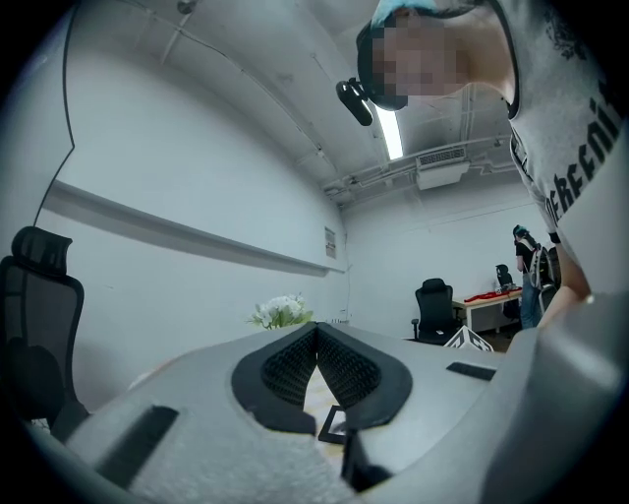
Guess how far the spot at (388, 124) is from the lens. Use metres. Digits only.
1.30
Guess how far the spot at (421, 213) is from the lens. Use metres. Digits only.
2.50
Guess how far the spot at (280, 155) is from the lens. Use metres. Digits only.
1.87
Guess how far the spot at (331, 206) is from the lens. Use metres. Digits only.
3.02
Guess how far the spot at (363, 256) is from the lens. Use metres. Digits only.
2.98
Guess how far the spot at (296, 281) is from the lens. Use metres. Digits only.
1.92
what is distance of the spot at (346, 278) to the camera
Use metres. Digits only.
3.03
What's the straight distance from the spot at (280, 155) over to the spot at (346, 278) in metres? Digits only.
2.53
